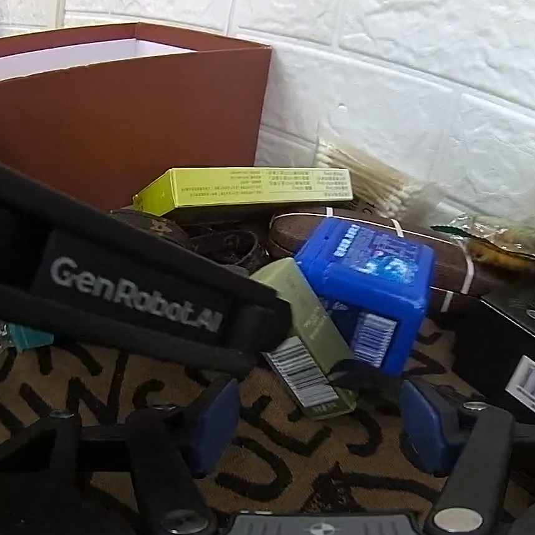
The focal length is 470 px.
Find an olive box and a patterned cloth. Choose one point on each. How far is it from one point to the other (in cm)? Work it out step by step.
Olive box: pixel (310, 344), depth ≈ 17.3 cm
Patterned cloth: pixel (110, 393), depth ≈ 17.1 cm
Offset across the image ≈ 8.4 cm
Depth offset = 17.3 − 17.1 = 0.2 cm
Total distance = √(offset across the image² + depth offset²) = √(8.4² + 0.2²) = 8.4 cm
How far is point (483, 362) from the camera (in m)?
0.206
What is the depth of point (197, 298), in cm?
7.5
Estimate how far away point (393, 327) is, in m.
0.184
